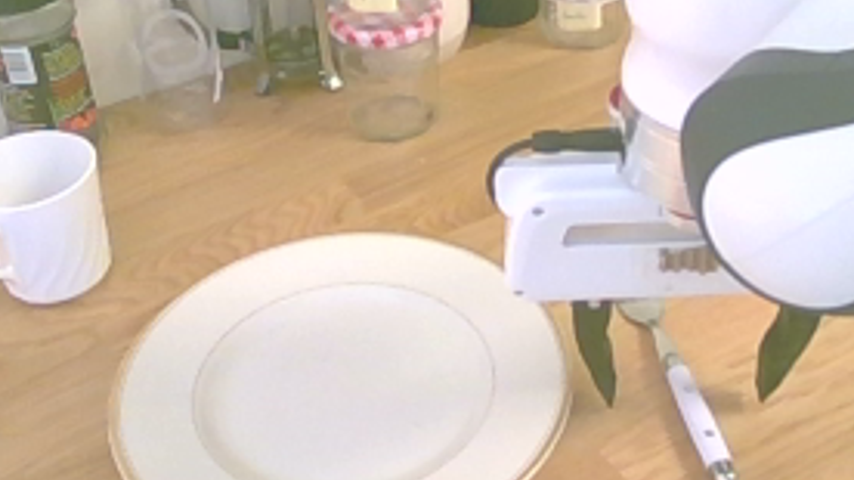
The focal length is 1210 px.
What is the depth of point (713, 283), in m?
0.599
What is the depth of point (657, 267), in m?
0.592
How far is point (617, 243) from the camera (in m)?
0.581
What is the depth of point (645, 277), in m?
0.596
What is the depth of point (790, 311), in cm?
62.3
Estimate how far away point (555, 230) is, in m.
0.576
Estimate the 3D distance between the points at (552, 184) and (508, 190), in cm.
2.6
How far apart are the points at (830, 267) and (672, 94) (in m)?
0.137
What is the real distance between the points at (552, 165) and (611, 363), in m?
0.139
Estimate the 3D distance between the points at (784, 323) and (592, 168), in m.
0.145
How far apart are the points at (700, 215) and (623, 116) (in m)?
0.056
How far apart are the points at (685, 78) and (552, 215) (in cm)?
10.8
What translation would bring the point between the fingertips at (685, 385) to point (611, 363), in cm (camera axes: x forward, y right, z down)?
-3.0, -4.5, -1.6
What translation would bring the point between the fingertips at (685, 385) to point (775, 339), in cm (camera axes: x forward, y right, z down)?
-4.5, 4.1, -3.1
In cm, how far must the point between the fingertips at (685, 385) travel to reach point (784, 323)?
8.0
